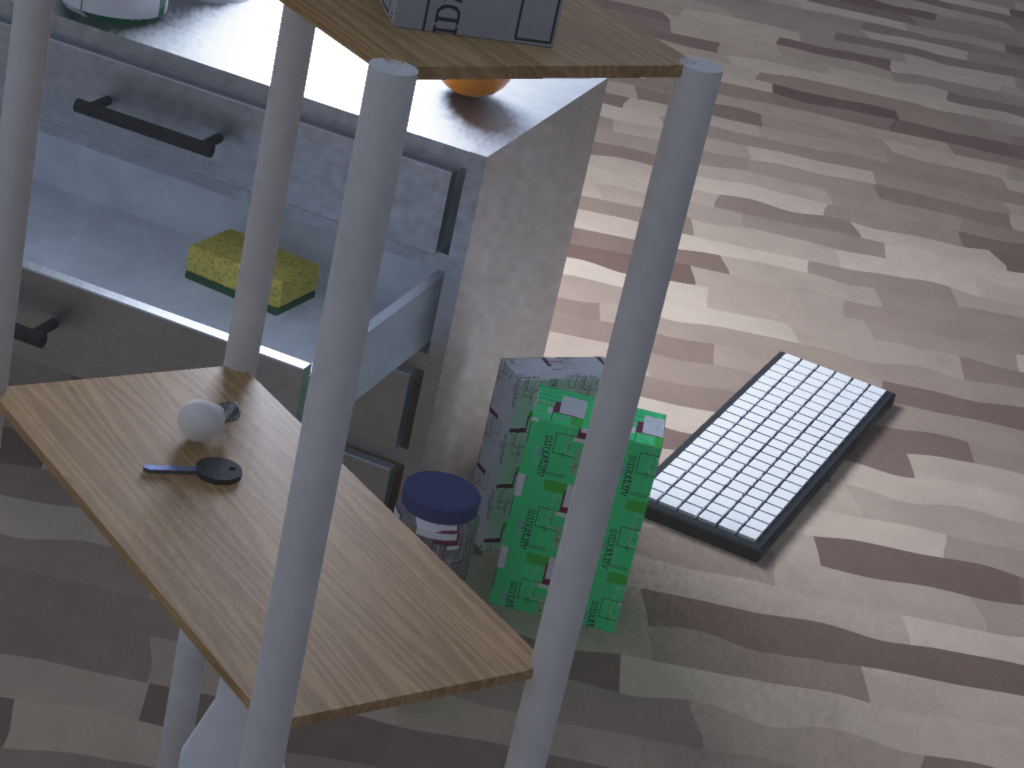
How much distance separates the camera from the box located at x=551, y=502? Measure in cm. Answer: 172 cm
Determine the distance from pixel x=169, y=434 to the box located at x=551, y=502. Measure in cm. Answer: 54 cm
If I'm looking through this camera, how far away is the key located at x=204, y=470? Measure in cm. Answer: 120 cm
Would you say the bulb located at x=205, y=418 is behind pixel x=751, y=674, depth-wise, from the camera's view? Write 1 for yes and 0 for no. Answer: 0
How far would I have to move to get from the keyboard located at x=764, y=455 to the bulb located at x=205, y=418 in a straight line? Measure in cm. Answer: 95 cm
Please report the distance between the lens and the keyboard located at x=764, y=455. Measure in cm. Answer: 208 cm
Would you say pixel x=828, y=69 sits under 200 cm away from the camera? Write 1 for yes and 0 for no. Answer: 0
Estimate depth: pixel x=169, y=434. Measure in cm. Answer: 123 cm
